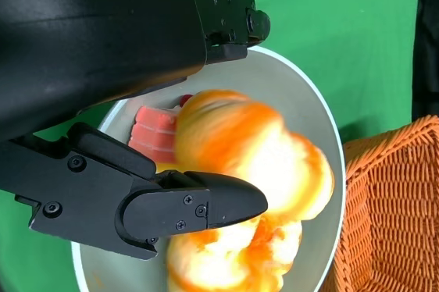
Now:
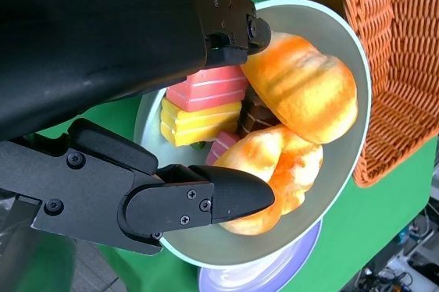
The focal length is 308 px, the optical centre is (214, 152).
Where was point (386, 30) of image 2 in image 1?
[366, 233]
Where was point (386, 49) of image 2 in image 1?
[368, 247]
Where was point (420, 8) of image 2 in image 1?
[392, 221]
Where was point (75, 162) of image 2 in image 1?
on the gripper
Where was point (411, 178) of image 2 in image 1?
out of view
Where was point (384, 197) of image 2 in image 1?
out of view
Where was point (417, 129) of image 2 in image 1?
out of view
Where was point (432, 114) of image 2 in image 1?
out of view
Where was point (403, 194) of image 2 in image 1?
out of view
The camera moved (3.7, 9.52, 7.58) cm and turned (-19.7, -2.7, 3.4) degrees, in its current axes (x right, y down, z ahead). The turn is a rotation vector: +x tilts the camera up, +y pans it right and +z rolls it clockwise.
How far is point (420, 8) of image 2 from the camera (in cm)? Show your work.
Same point in image 1: (392, 221)
Lens distortion: too large to triangulate
Depth by eye: about 33.2 cm
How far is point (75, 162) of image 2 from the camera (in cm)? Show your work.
Same point in image 1: it moves with the camera, so can't triangulate
Depth by eye: about 10.1 cm
